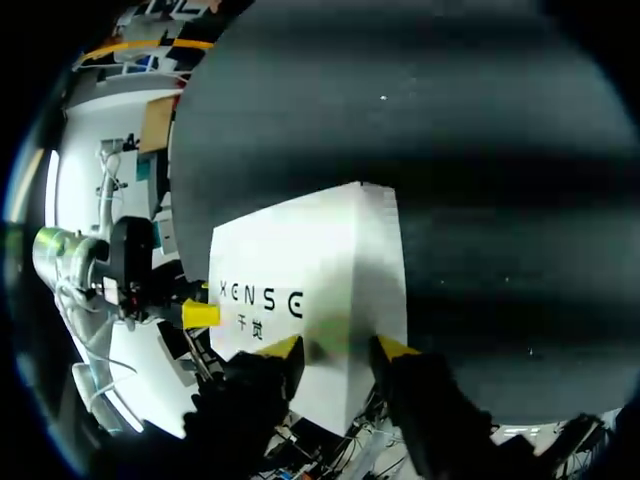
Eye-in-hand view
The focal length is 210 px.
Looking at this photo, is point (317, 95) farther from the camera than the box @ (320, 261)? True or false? True
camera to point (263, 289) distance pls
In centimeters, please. About 14.0 cm
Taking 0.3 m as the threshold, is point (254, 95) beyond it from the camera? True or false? False
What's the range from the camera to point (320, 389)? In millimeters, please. About 100 mm
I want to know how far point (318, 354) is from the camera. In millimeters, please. About 104 mm
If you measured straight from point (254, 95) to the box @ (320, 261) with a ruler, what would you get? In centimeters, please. About 23.6 cm
